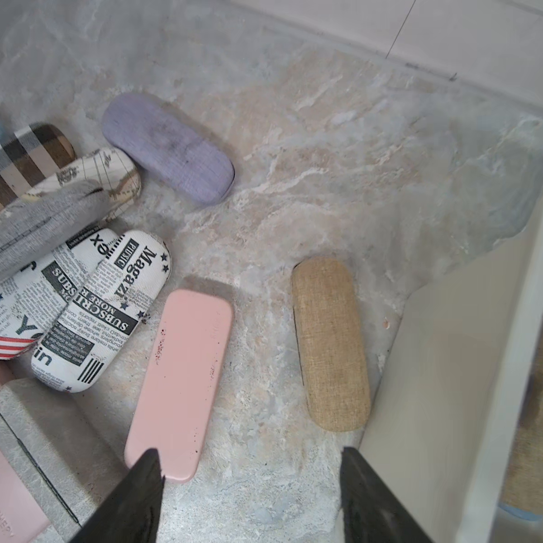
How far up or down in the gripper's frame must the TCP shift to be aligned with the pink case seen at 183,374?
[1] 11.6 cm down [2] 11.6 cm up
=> [1]
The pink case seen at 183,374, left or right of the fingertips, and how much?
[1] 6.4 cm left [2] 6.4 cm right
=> [1]
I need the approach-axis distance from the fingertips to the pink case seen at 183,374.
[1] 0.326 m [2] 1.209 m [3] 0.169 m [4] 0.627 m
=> [3]
